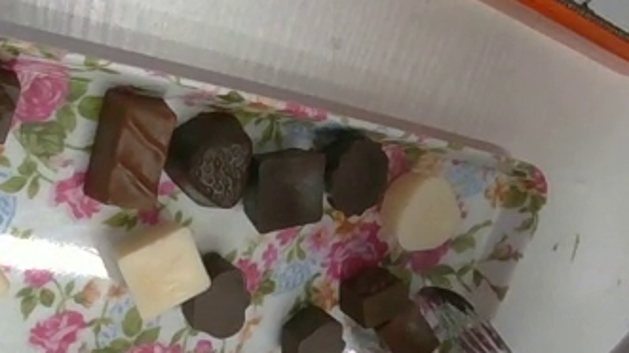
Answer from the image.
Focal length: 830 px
Input: Is the measured width of the chocolate seen at (135, 116) below 5 cm? Format: JSON
Output: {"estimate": true}
Input: Should the chocolate seen at (135, 116) go left or right if it is to be horizontally centred in this photo? Format: JSON
Output: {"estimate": "right"}
